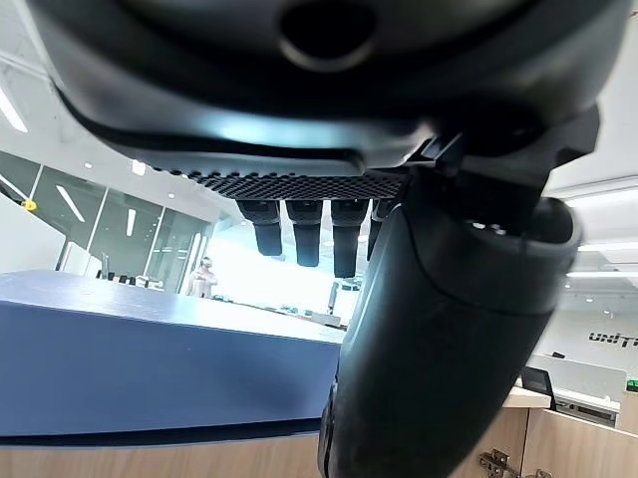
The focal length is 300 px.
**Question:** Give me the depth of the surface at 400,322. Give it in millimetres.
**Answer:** roughly 63 millimetres

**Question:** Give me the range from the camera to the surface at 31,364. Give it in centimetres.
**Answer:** roughly 8.4 centimetres

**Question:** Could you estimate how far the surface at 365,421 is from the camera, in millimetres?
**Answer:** roughly 72 millimetres

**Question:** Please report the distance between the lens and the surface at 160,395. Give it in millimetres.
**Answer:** roughly 106 millimetres

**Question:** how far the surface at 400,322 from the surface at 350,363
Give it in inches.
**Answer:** roughly 0.8 inches

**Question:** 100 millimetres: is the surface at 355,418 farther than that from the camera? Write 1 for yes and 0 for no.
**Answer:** 0

